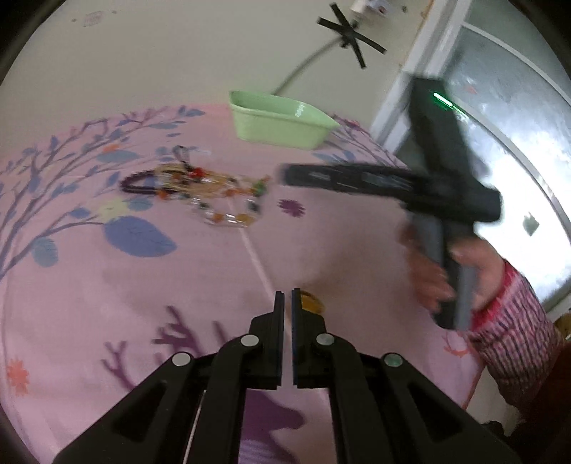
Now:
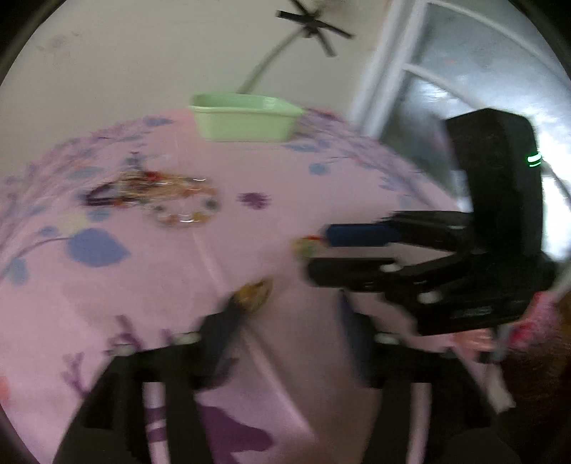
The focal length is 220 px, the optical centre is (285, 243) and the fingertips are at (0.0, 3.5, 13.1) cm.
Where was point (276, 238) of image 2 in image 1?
[316, 247]
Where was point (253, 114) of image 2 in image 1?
[291, 121]
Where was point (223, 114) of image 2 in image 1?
[262, 117]
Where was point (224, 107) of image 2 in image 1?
[264, 112]
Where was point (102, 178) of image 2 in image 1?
[137, 165]
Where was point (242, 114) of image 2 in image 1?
[281, 120]
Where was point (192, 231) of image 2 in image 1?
[237, 231]
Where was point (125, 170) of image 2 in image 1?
[163, 160]
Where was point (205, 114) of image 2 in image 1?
[242, 114]
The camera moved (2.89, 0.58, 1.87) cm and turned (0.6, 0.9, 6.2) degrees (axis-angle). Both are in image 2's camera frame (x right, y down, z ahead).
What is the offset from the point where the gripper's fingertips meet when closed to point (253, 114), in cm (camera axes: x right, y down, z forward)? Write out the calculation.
Same point in image 1: (291, 121)
Lens distortion: too large to triangulate
Estimated depth ~ 25.5 cm
Right of the camera ~ -4.3 cm
Down from the camera ~ -17.2 cm
From the fingertips = (right, down, depth) - fingertips = (-4.3, -17.2, 25.5) - (0.0, 3.5, 13.1) = (-4.3, -20.7, 12.4) cm
Is that point where the fingertips would close? no
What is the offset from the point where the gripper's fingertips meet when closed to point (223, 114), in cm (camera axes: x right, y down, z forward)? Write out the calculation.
Same point in image 1: (262, 117)
Lens distortion: too large to triangulate
Estimated depth ~ 24.2 cm
Right of the camera ~ -8.0 cm
Down from the camera ~ -16.8 cm
From the fingertips = (right, down, depth) - fingertips = (-8.0, -16.8, 24.2) - (0.0, 3.5, 13.1) = (-8.0, -20.3, 11.1) cm
Is that point where the fingertips would close? no
